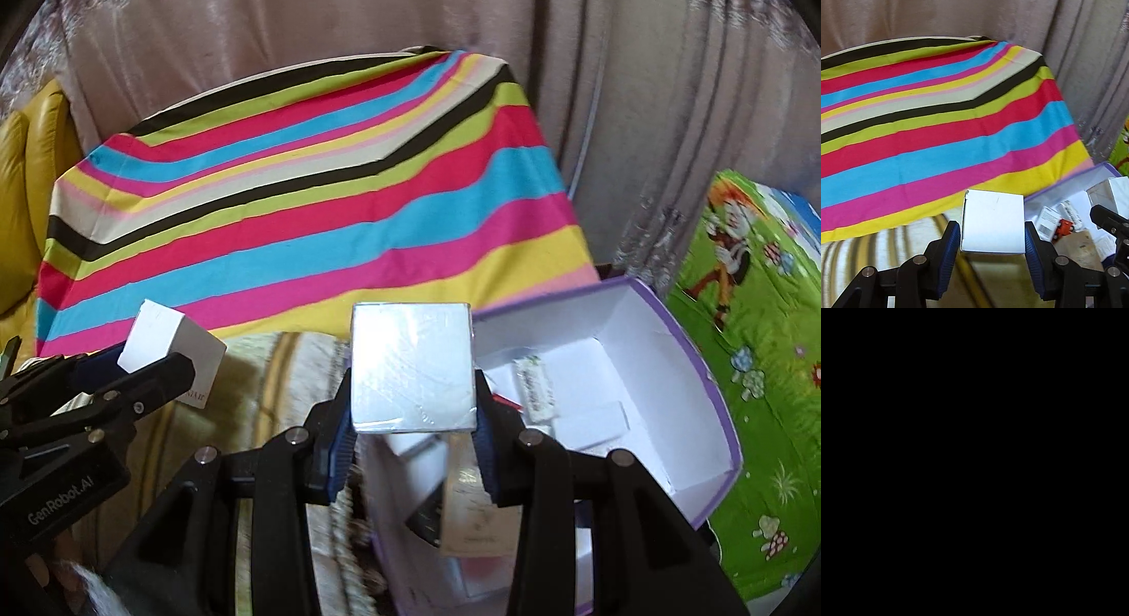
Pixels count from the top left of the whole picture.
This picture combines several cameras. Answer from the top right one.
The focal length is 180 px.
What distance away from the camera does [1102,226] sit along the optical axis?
121mm

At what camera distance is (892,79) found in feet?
1.699

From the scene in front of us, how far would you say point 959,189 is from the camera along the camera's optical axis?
9.88 inches

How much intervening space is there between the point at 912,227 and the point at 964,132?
0.743ft

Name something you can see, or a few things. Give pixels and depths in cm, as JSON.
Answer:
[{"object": "bright striped cloth", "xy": [905, 127], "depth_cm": 34.5}, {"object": "plain white box", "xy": [993, 222], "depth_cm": 10.2}, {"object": "storage box", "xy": [1066, 186], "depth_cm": 31.7}]

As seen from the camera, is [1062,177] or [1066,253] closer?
[1066,253]

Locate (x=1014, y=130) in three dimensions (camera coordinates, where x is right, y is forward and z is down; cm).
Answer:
(7.8, 35.0, -4.7)

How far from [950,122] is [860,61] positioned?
449mm

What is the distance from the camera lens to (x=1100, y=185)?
0.136m

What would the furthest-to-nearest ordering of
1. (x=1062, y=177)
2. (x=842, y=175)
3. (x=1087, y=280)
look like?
(x=1062, y=177)
(x=842, y=175)
(x=1087, y=280)

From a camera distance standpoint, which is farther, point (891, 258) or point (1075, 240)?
point (1075, 240)

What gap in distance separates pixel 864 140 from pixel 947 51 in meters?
0.450

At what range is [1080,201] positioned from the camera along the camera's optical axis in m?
0.387

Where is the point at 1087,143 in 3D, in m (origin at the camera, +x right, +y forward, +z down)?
(0.698, 0.974, -0.086)

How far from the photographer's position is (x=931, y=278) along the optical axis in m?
0.062

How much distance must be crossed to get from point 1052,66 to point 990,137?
475 millimetres

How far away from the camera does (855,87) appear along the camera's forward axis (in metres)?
0.472

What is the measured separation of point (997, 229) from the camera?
0.325ft
